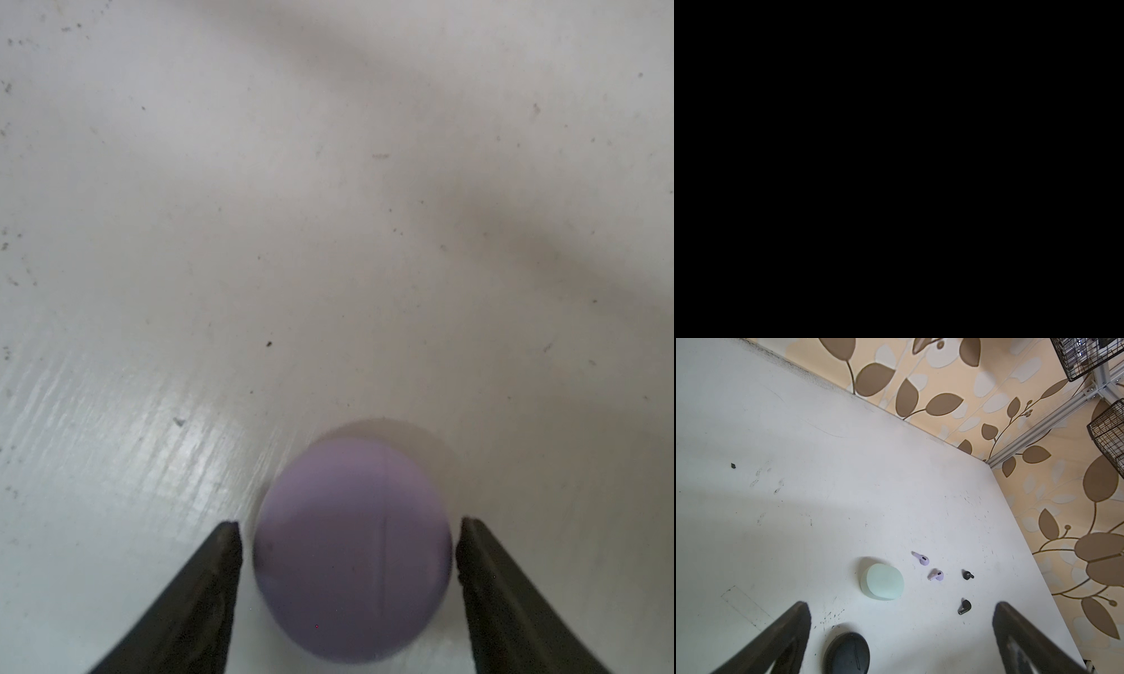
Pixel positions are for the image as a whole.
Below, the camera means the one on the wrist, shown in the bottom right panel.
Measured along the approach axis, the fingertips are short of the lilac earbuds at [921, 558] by 19 centimetres.
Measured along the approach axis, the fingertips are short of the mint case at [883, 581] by 12 centimetres.
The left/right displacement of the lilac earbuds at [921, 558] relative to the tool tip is 3 centimetres right.
